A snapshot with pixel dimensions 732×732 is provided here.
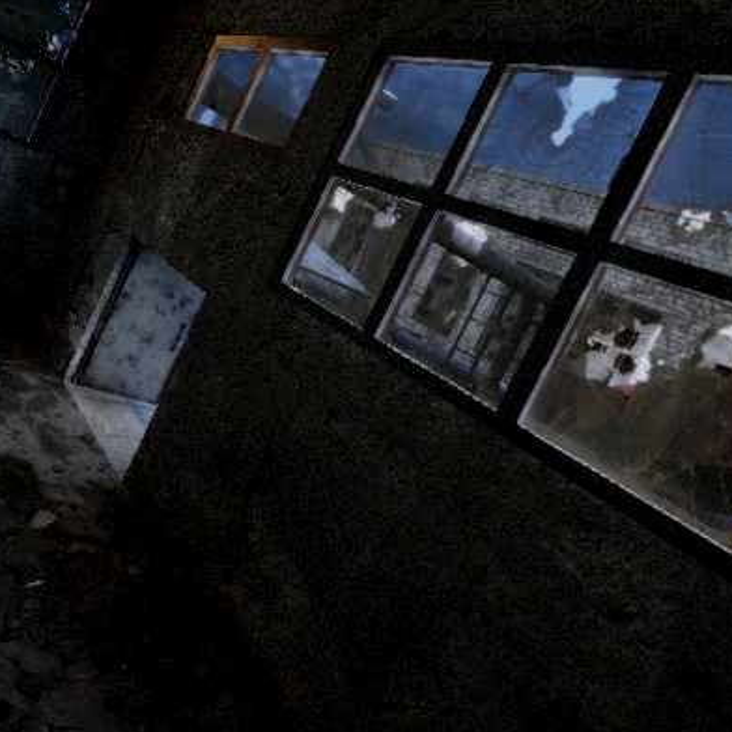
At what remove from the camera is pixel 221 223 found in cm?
616

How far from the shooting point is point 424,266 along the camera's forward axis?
3454cm

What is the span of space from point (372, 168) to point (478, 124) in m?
8.93

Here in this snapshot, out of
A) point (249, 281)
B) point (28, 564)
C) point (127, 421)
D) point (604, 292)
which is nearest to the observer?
point (28, 564)

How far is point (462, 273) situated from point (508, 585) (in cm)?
4982

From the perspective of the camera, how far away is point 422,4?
4.84 metres

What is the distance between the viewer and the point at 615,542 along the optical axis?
324 centimetres

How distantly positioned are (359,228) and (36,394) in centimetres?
3668

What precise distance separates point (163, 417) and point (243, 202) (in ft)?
7.77

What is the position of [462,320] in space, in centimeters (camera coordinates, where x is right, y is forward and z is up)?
(497, 3230, 260)

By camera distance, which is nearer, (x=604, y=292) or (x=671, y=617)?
(x=671, y=617)

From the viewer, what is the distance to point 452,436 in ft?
12.9

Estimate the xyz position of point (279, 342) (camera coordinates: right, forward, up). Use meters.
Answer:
(-0.77, 5.16, 0.22)

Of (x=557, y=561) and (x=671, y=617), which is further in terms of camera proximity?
(x=557, y=561)

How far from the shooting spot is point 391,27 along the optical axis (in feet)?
16.5

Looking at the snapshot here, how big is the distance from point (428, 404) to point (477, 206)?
1414 mm

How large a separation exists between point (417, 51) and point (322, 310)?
2356 mm

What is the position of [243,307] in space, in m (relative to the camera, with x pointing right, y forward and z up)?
(-1.18, 5.60, 0.58)

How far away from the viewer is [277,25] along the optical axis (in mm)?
6283

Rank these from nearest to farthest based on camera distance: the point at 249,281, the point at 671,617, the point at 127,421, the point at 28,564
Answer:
the point at 671,617 → the point at 28,564 → the point at 249,281 → the point at 127,421

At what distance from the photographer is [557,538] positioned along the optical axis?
11.2ft

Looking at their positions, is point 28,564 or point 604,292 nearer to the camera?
point 28,564

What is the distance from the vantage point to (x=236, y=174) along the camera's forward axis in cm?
618
